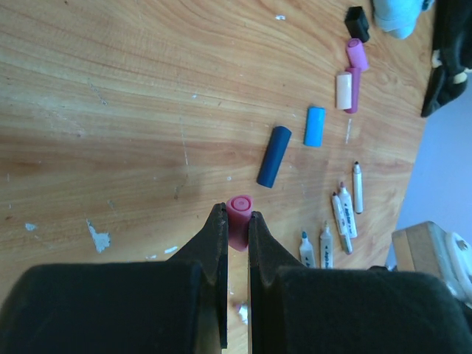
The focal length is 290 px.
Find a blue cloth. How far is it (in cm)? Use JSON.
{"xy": [397, 16], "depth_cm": 25.0}
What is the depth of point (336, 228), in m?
0.34
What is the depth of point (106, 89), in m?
0.11
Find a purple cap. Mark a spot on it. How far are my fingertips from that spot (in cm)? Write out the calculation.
Where the fingertips would meet: pixel (239, 215), depth ≈ 14.9 cm
Purple cap: pixel (358, 58), depth ≈ 24.7 cm
Ahead = object depth − fingertip depth = 24.7 − 14.9 = 9.8 cm
Right of the fingertips ≈ 10.2 cm
Down from the fingertips ≈ -12.3 cm
Straight-line distance = √(ahead² + right² + down²) = √(9.8² + 10.2² + (-12.3)²) = 18.7 cm
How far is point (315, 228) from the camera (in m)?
0.30
